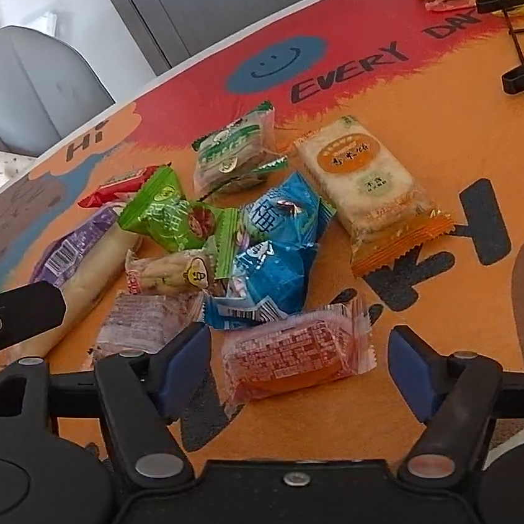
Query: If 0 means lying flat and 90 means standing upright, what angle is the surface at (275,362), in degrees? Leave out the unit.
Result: 55
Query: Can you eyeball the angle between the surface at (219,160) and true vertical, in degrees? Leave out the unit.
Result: 84
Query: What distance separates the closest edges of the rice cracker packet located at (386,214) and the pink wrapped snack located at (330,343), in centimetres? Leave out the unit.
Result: 1.2
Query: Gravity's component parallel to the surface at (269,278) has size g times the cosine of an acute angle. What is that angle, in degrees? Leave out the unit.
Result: 52
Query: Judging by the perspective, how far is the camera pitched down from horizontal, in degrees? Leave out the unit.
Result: 43
